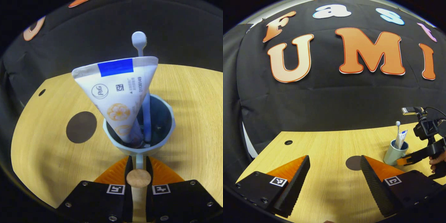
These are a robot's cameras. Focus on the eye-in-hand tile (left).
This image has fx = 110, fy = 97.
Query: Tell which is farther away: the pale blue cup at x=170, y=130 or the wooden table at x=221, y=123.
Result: The wooden table is the farther one.
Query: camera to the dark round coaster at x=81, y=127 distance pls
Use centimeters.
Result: Approximately 25.6 centimeters.
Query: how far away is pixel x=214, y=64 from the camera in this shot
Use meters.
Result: Its depth is about 0.187 meters.
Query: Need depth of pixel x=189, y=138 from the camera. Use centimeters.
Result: Estimated at 15.3 centimeters.
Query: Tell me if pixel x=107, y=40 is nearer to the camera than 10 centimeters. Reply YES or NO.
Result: NO
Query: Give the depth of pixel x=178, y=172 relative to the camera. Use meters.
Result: Depth: 0.125 meters.
